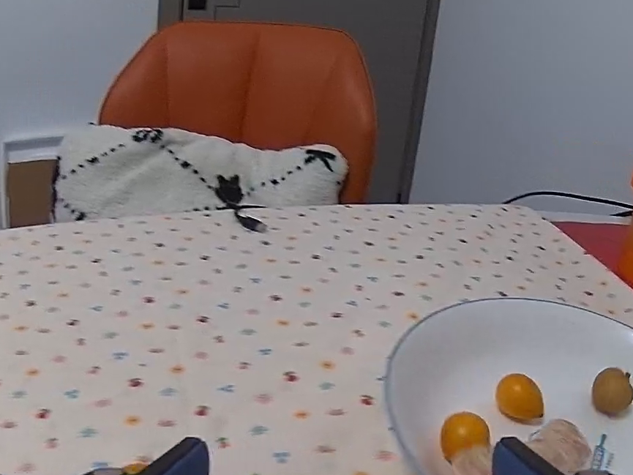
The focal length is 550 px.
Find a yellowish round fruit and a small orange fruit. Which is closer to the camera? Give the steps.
Yellowish round fruit: pixel (612, 391), depth: about 29.0 cm
Small orange fruit: pixel (462, 430), depth: about 25.0 cm
Compare the depths: 25.0 < 29.0
Closer: small orange fruit
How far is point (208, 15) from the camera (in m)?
1.392
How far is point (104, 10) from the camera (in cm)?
127.5
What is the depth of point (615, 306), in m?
0.426
